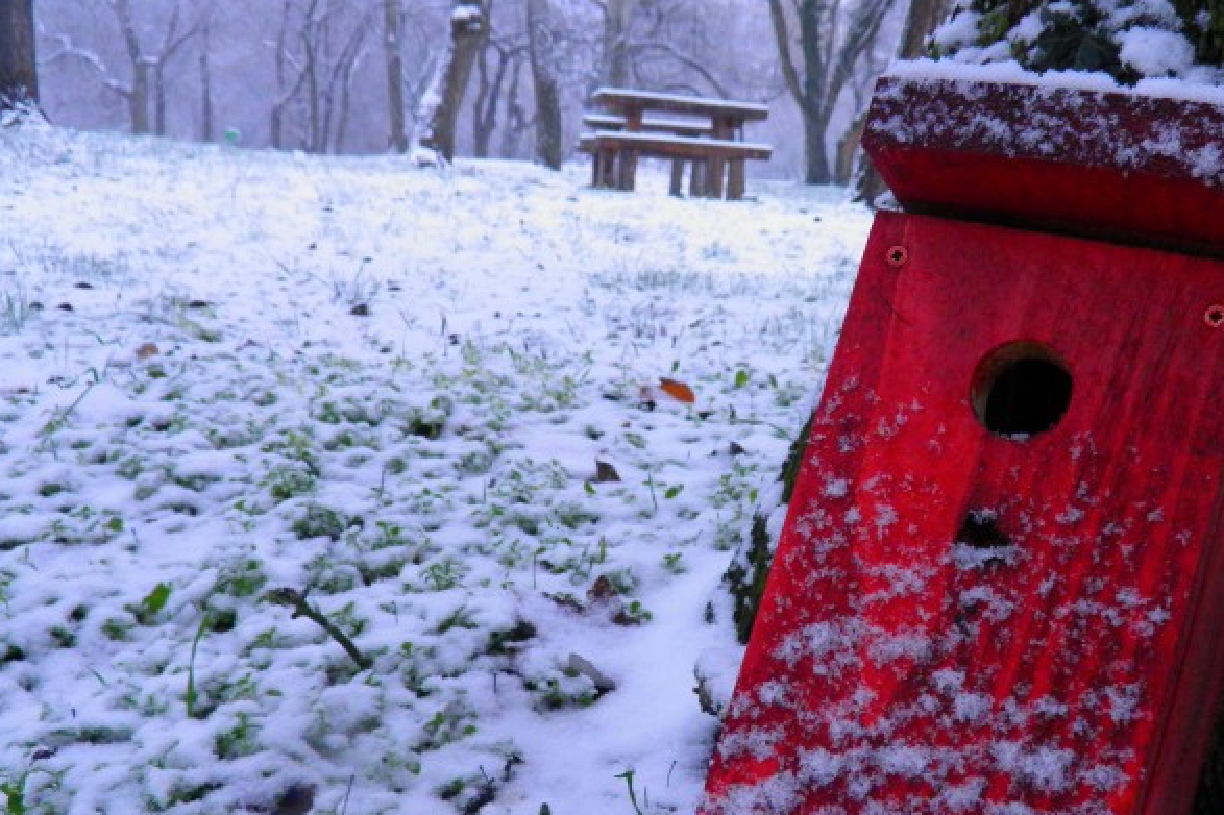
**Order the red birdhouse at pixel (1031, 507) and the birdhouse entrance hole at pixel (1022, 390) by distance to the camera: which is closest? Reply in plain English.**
Between the red birdhouse at pixel (1031, 507) and the birdhouse entrance hole at pixel (1022, 390), the one more in the foreground is the red birdhouse.

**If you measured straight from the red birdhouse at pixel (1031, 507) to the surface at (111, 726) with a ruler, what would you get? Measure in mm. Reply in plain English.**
The estimated distance from the surface at (111, 726) to the red birdhouse at pixel (1031, 507) is 416 millimetres.

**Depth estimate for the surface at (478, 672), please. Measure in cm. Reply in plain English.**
Along the camera's viewing axis, the surface at (478, 672) is 66.0 centimetres out.

